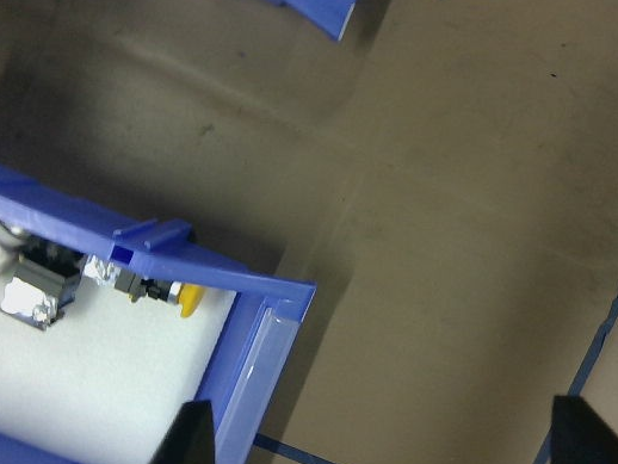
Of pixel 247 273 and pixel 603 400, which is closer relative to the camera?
pixel 247 273

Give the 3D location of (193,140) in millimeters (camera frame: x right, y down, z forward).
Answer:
(-87, -70, 424)

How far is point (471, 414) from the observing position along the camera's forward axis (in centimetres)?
44.7

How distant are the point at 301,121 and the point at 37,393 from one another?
0.28m

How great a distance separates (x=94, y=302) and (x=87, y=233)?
0.435 feet

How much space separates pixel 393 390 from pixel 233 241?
0.573 feet

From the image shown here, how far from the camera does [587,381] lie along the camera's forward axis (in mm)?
444

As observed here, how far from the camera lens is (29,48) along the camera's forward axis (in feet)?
1.37

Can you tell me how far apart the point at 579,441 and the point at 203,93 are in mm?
361

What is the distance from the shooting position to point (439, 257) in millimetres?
433

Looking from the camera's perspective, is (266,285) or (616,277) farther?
(616,277)

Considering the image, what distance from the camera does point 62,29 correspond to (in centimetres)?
41.5

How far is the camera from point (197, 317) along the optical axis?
424mm

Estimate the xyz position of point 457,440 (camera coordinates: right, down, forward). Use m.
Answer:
(0.121, 0.170, 0.450)

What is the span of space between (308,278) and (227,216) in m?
0.08

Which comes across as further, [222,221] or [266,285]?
[222,221]

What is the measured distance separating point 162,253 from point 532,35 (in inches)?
12.53

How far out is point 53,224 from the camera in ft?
0.97

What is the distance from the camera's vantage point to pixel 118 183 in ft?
1.40

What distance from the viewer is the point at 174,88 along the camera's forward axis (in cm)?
42.0

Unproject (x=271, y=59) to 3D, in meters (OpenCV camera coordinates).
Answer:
(-0.028, -0.131, 0.417)
